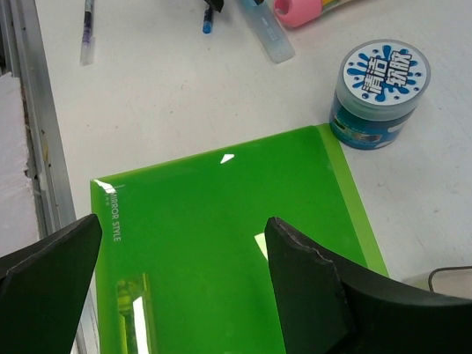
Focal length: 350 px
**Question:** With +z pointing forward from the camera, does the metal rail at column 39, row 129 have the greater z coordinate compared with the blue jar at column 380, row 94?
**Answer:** yes

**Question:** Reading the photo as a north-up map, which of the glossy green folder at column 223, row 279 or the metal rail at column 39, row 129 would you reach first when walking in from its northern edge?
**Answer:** the metal rail

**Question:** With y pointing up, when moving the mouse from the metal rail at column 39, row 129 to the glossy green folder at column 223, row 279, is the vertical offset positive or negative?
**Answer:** negative

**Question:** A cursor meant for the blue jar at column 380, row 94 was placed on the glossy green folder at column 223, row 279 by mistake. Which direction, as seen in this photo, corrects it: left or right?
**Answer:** right

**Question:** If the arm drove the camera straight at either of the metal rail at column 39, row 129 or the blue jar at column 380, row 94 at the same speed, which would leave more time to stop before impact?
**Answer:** the metal rail

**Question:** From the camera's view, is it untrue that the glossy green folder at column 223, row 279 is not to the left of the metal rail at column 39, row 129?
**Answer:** no

